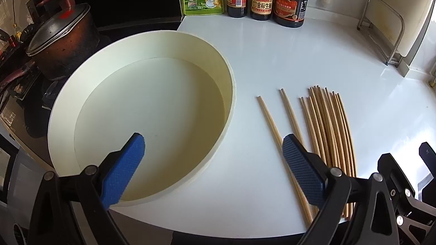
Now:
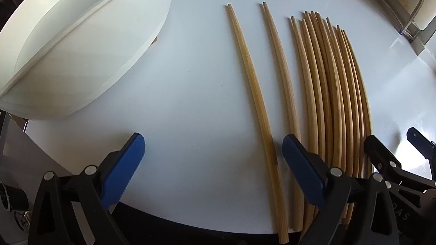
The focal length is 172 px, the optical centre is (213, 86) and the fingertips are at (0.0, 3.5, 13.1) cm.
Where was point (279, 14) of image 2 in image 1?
[293, 96]
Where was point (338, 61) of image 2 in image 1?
[334, 125]
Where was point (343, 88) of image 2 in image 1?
[338, 146]
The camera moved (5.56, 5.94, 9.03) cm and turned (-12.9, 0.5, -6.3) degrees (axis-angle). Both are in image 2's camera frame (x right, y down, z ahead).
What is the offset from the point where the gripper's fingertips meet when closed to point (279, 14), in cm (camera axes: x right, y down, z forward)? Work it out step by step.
Same point in image 1: (293, 96)
Lens distortion: too large to triangulate
Depth by eye: about 18.9 cm
Right of the camera: about 8.2 cm
Down from the camera: about -9.0 cm
Offset = (right, down, depth) - fingertips = (8.2, -9.0, 18.9) - (0.0, 3.5, 13.1) = (8.2, -12.5, 5.8) cm
Would the fingertips close on that exact spot? no
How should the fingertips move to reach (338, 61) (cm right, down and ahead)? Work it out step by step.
Same point in image 1: (334, 125)
Lens distortion: too large to triangulate
Depth by eye: about 15.4 cm
Right of the camera: about 13.9 cm
Down from the camera: about -2.8 cm
Offset = (right, down, depth) - fingertips = (13.9, -2.8, 15.4) - (0.0, 3.5, 13.1) = (13.9, -6.3, 2.3) cm
Would the fingertips close on that exact spot? no
